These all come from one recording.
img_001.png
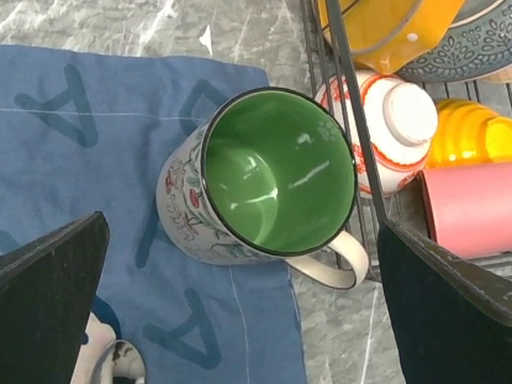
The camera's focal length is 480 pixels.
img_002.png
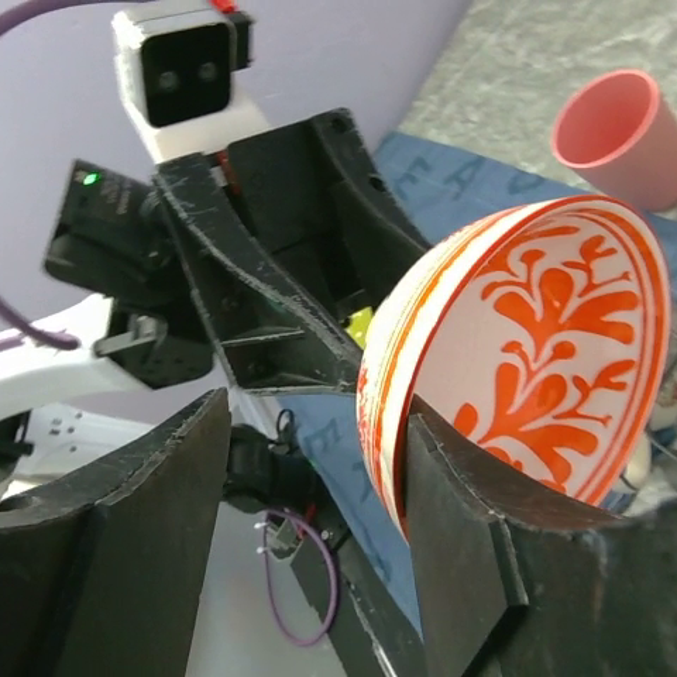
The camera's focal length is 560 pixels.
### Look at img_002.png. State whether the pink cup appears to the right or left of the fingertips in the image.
Right

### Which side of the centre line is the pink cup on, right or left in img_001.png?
Right

